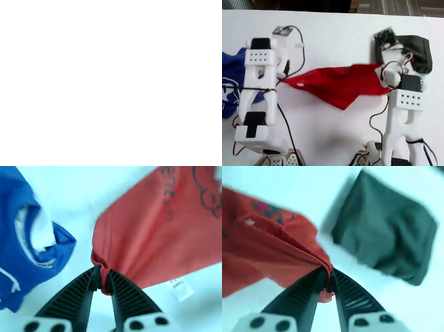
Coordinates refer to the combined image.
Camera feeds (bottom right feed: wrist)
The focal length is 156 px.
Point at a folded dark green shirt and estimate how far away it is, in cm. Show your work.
Position in the image: (385, 235)
Endpoints: (342, 206), (431, 252)
Size in pixels = sqrt((431 - 342)^2 + (252 - 206)^2) = 100 px
True size: about 17.6 cm
Depth = focal length * true size / size in pixels = 156 * 17.6 / 100 = 27.5 cm
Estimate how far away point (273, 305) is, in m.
0.085
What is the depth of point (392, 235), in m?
0.261
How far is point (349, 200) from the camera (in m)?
0.250
